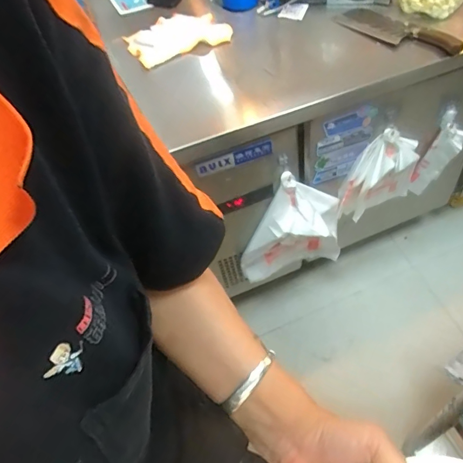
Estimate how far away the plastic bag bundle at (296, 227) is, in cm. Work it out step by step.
Edge pixels: (285, 171), (285, 267)
True size ≈ 25.4 cm
Size in the image = 267 - 171 = 96 px
Focal length ≈ 430 px
Distance from the camera = focal length · true size / size in the image = 430 · 25.4 / 96 = 113.8 cm
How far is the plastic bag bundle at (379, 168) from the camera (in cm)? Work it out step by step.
Edge pixels: (404, 137), (355, 222)
True size ≈ 26.3 cm
Size in the image = √((404 - 355)² + (222 - 137)²) = 98 px
Distance from the camera = focal length · true size / size in the image = 430 · 26.3 / 98 = 115.4 cm
